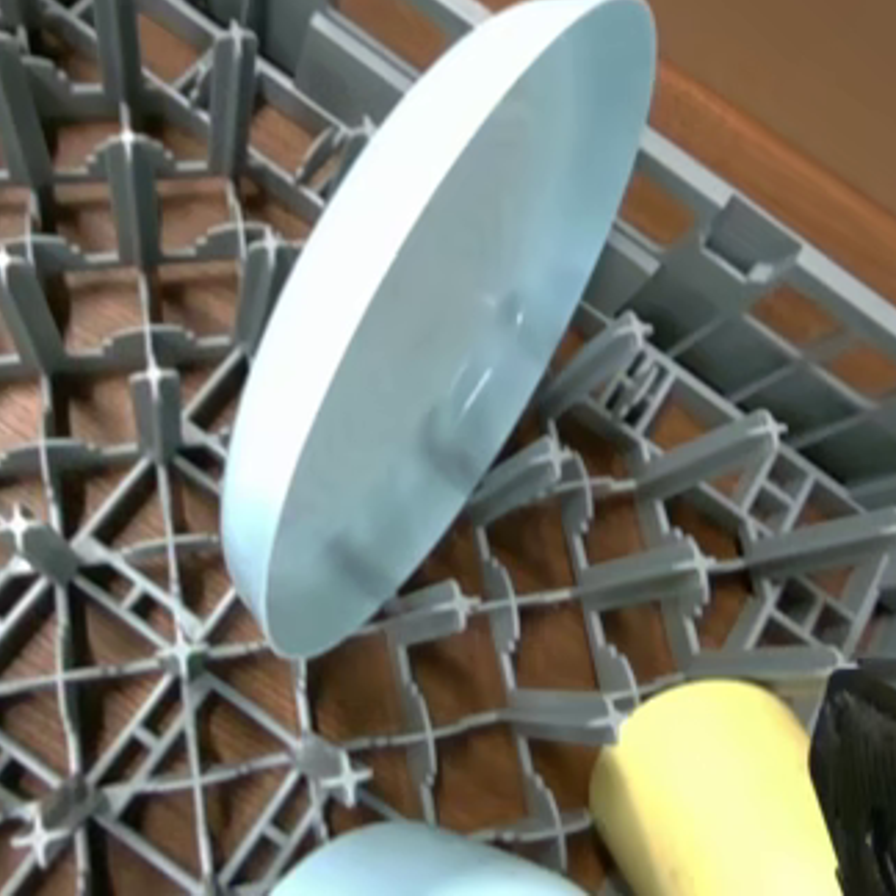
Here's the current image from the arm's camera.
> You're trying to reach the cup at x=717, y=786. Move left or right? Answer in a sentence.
To bring the tool in line with the cup at x=717, y=786, nudge it right.
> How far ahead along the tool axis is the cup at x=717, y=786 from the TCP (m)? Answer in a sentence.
Projected onto the approach axis, the distance from the fingertips to the cup at x=717, y=786 comes to 0.106 m.
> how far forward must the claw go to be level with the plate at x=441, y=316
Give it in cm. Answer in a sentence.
The gripper's remaining advance to be level with the plate at x=441, y=316 is 19.0 cm.
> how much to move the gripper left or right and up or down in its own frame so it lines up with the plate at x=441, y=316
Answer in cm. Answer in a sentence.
The sideways and vertical offset from the gripper's axis to the plate at x=441, y=316 is 1.8 cm to the right and 2.7 cm down.
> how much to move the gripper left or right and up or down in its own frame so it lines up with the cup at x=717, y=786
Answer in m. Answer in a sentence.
To line the gripper up with the cup at x=717, y=786 in its own frame, it should move 0.093 m to the right and 0.134 m down.
